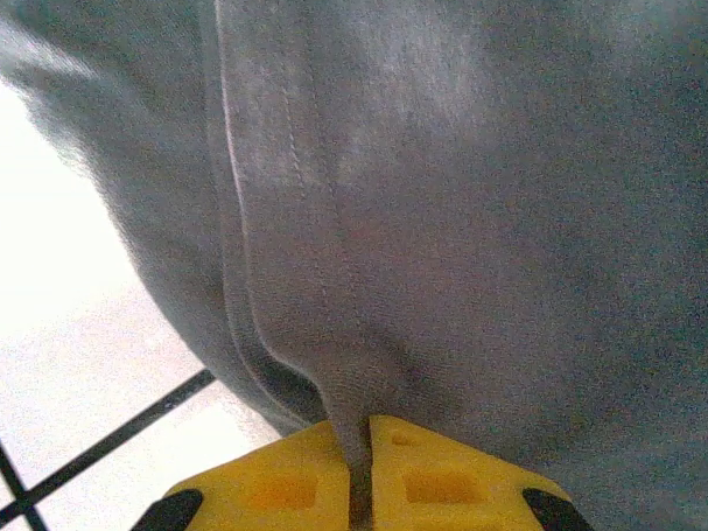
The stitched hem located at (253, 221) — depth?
around 10.4 centimetres
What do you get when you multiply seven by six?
Seven multiplied by six is forty-two.
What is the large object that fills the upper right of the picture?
It is a piece of grey fabric.
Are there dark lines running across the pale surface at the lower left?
Yes, there are.
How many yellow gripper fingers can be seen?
Two fingers.
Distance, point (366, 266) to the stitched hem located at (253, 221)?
around 2.7 centimetres
